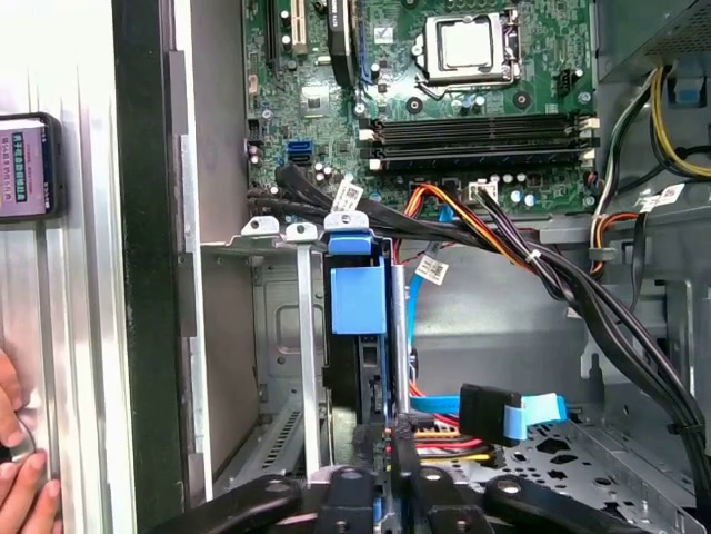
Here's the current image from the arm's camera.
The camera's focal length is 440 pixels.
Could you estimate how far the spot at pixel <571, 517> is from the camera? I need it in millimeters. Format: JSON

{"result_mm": 95}

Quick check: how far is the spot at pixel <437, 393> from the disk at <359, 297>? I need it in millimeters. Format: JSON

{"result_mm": 186}

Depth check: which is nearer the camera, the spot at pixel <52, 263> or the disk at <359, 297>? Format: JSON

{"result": "disk at <359, 297>"}

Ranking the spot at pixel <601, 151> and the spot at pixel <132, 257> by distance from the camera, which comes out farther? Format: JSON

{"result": "spot at pixel <601, 151>"}

